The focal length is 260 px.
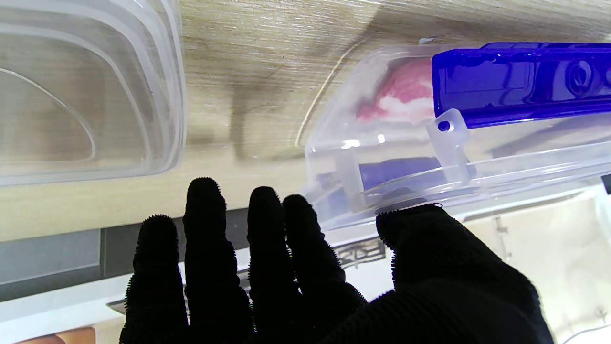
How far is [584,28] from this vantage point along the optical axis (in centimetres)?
12.8

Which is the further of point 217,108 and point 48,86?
point 217,108

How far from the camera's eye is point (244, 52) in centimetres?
10.1

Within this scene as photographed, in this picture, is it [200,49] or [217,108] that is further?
[217,108]

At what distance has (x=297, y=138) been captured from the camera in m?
0.195

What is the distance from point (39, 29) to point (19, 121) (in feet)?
0.206

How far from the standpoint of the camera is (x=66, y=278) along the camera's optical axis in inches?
13.33

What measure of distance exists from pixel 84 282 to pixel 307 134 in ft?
1.223

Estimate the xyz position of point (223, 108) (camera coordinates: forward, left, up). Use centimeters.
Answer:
(13.6, 3.9, 3.4)

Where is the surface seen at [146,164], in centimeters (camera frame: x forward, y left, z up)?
(18.5, 10.7, 0.7)

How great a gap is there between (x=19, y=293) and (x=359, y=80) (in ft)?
1.518

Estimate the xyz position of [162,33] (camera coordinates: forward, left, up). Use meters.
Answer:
(0.085, 0.044, 0.046)

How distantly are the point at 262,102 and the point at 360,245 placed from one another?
1.356 ft

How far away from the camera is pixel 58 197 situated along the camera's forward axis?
0.214m

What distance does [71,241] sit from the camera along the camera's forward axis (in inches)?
13.97

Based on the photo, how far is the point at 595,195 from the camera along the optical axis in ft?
2.259

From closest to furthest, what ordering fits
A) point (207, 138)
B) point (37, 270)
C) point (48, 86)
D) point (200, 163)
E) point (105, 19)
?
point (105, 19) → point (48, 86) → point (207, 138) → point (200, 163) → point (37, 270)

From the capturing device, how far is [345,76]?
0.130 m

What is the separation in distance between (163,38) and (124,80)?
29 mm

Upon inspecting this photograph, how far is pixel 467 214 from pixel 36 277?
795 mm

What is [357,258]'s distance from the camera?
1.569 feet

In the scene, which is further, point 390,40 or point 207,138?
point 207,138

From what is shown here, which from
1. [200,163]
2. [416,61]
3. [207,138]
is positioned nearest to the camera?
[416,61]
